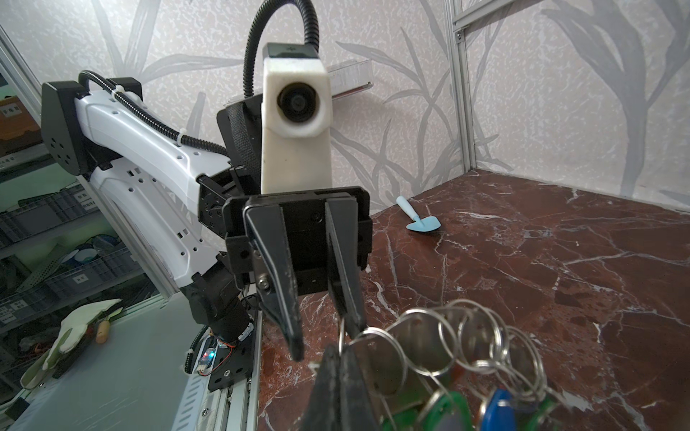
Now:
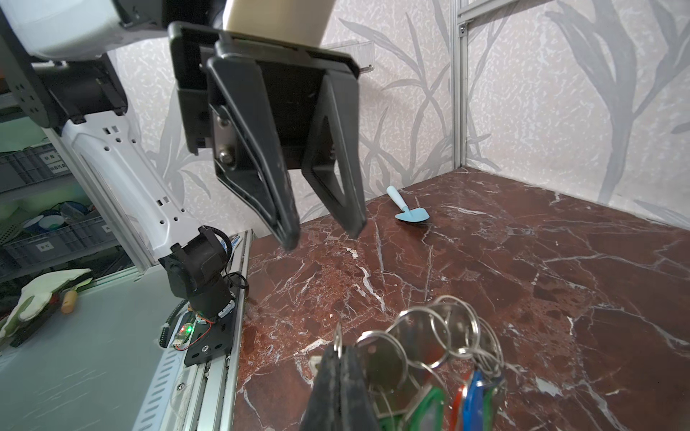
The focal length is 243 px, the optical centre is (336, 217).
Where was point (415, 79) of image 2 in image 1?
[416, 89]
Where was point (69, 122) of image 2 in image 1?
[97, 168]
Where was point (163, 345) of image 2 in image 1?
[188, 371]
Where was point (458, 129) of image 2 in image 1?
[465, 133]
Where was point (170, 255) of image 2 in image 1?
[191, 284]
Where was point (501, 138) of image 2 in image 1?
[510, 138]
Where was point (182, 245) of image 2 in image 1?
[202, 273]
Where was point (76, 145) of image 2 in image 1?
[103, 189]
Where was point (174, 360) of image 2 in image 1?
[198, 386]
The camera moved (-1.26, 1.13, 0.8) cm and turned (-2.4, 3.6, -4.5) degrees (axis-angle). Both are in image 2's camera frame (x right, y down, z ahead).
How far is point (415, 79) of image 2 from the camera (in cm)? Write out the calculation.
In image 1: (416, 89)
Lens distortion: small, but non-square pixels can throw off triangulation
Estimated depth ≈ 72.8 cm
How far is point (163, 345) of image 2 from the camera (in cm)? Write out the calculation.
In image 1: (188, 371)
Lens distortion: small, but non-square pixels can throw off triangulation
Estimated depth ≈ 42.0 cm
